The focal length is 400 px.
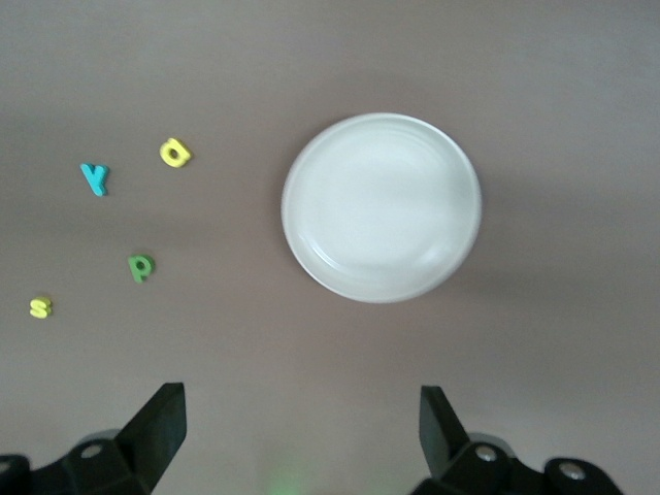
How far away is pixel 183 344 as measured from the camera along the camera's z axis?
500mm

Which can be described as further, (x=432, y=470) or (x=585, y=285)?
(x=585, y=285)

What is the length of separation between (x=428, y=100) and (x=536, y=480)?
1.150ft

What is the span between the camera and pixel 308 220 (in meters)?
0.422

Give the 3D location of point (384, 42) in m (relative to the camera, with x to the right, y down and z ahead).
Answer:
(0.048, -0.191, 0.366)

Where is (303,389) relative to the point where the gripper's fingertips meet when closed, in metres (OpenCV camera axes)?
(-0.027, 0.123, 0.356)

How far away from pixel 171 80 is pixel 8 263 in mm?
299

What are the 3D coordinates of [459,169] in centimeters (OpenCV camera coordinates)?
(12.4, -7.8, 39.0)

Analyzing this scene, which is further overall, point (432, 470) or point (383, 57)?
point (383, 57)

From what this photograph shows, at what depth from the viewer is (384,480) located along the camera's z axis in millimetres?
578

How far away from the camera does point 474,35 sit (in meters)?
0.362

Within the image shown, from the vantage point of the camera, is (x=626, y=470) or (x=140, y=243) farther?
(x=626, y=470)

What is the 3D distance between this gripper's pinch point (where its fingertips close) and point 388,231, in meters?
0.286

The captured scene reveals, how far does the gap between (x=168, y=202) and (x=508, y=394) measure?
0.476 m

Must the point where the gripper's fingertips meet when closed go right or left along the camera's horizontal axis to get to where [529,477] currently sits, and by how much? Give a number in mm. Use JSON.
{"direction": "right", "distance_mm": 61}

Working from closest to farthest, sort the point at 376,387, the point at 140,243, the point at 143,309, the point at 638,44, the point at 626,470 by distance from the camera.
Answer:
the point at 638,44 < the point at 140,243 < the point at 143,309 < the point at 376,387 < the point at 626,470

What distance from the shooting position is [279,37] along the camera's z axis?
36.7cm

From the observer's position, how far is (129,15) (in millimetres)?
364

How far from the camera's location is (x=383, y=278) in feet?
1.466

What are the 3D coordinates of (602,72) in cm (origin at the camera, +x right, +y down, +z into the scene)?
(25.3, -16.5, 37.0)

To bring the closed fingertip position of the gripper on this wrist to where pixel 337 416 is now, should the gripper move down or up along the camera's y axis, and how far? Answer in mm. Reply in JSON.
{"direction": "down", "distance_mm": 165}

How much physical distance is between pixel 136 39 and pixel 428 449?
0.416 m

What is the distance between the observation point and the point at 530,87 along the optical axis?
37.7 centimetres

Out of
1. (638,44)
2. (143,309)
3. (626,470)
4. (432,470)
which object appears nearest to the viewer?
(432,470)

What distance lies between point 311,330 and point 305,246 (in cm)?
11.6

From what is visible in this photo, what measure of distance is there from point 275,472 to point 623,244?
0.541 m

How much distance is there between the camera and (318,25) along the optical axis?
36.2cm
